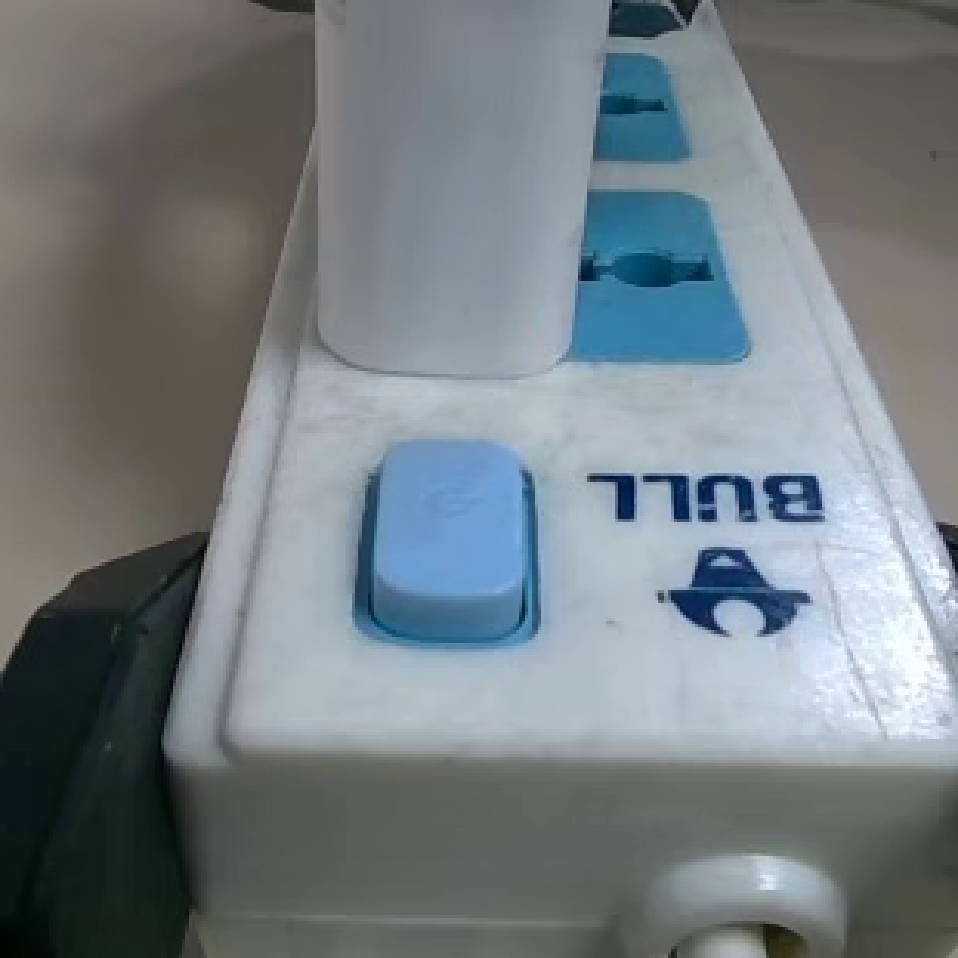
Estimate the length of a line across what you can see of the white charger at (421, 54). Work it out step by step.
Physical size ≈ 2.1 cm
Edge pixels: (316, 54), (604, 54)
Apparent size = 604 - 316 = 288 px
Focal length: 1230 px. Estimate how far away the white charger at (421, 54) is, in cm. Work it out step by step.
Distance from the camera = focal length · physical size / apparent size = 1230 · 2.1 / 288 = 9.0 cm
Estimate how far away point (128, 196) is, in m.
0.193
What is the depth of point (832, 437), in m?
0.099
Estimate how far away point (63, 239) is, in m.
0.183
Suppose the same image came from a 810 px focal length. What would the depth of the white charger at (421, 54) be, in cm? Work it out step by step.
Distance from the camera = focal length · physical size / apparent size = 810 · 2.1 / 288 = 5.9 cm
